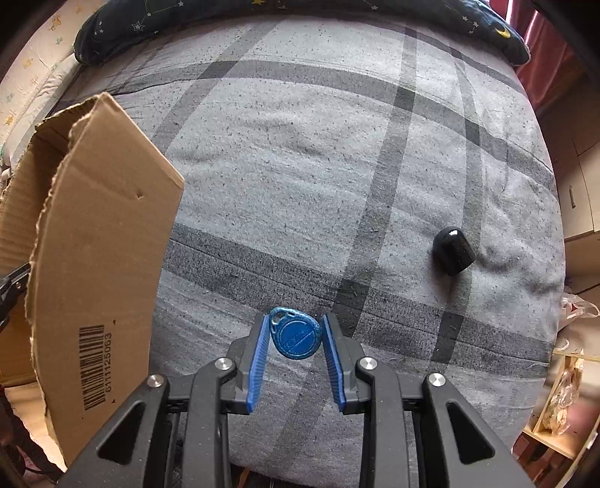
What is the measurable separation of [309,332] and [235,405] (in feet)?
0.21

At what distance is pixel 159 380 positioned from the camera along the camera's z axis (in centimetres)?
7.4

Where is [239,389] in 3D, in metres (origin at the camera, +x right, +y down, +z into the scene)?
(-0.025, 0.056, 0.079)

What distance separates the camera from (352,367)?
87mm

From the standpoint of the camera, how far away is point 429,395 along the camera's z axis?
67 mm

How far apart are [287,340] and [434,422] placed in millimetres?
92

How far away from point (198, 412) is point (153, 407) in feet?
0.07

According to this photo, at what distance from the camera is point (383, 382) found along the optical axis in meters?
0.08

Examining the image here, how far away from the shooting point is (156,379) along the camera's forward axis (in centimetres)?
7.4

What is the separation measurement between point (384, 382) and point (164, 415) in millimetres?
90

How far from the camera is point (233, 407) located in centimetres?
7.5

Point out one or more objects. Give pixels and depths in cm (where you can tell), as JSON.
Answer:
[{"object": "box", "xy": [101, 233]}, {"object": "blue key fob", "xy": [296, 333], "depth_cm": 12.7}, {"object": "black cap", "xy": [453, 250]}]

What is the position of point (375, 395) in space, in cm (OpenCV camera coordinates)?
(2.8, 5.3, 7.0)

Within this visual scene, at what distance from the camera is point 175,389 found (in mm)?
75

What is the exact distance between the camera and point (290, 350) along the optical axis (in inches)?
4.98
